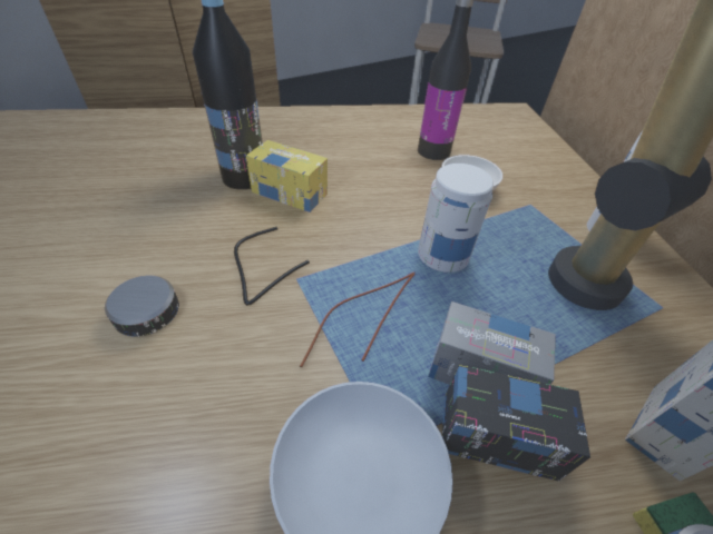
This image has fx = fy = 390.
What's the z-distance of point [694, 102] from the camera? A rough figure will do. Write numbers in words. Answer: Sixteen inches
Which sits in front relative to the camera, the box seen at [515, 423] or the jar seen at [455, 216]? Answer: The box
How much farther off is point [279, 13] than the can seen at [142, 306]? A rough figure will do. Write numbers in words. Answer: Seventy-seven inches
